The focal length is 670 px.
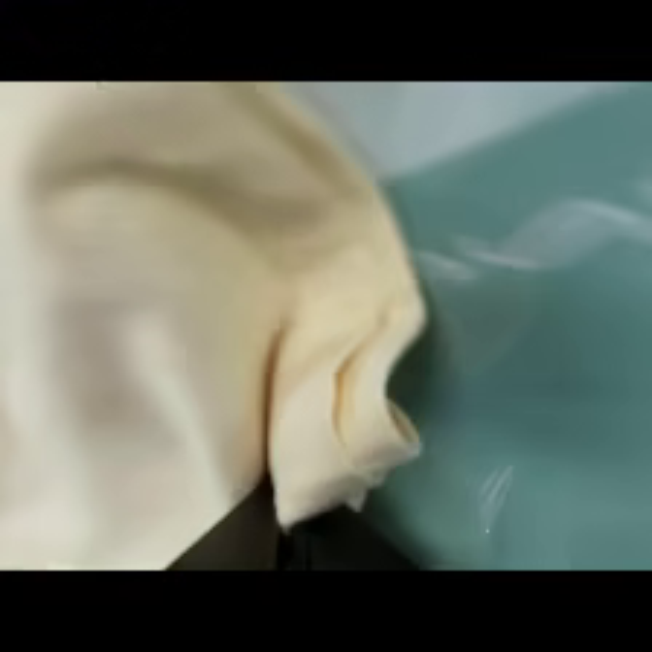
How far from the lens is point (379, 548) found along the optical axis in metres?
0.140
